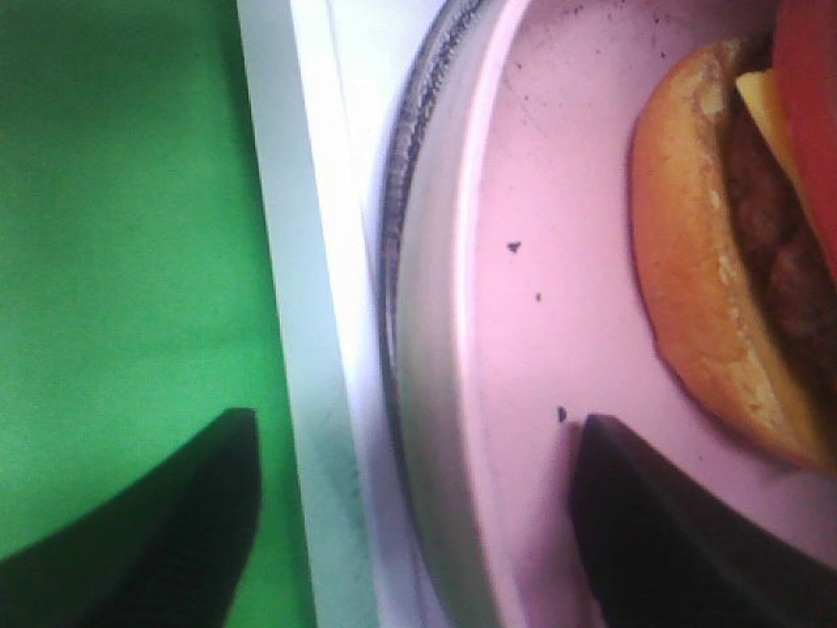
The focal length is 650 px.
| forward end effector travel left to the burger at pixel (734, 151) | 2.7 cm. |
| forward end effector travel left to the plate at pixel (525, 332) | 1.3 cm. |
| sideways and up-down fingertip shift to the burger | 6.2 cm to the right; 5.2 cm up. |
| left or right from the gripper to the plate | Right. |
